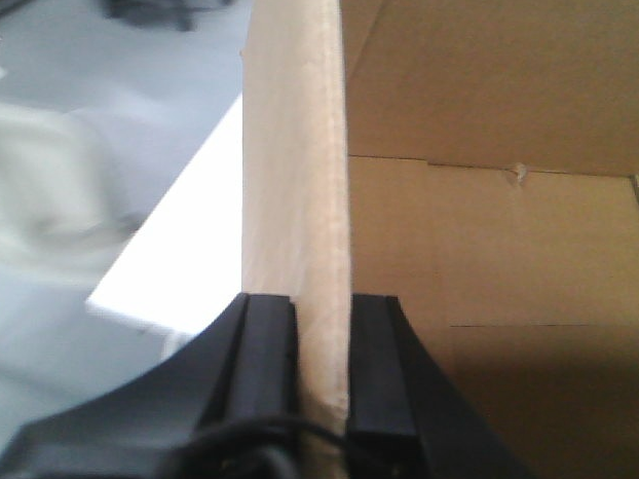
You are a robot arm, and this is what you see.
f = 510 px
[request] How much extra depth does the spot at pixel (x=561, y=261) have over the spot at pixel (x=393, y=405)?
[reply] 0.297m.
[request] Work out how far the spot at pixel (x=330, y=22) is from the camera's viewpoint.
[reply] 0.111m.
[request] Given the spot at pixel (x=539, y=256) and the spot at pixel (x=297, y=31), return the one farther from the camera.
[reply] The spot at pixel (x=539, y=256).
